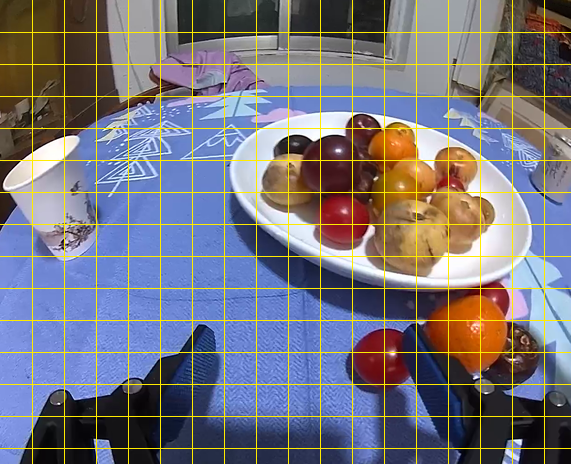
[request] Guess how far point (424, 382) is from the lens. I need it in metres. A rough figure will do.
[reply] 0.08 metres
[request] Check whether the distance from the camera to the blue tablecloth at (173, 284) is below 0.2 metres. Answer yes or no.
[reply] yes
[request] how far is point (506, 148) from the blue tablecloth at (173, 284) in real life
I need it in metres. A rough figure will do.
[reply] 0.53 metres
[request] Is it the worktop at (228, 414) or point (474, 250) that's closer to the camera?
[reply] the worktop at (228, 414)
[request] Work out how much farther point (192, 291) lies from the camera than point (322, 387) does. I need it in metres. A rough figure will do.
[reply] 0.04 metres
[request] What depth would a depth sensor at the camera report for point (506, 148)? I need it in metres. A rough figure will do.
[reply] 0.37 metres
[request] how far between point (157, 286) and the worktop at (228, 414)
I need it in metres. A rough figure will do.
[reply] 0.09 metres
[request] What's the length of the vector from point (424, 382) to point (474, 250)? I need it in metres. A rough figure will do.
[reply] 0.14 metres
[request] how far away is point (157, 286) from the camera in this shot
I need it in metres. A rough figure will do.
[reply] 0.17 metres
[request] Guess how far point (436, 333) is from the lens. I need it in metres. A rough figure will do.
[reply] 0.11 metres
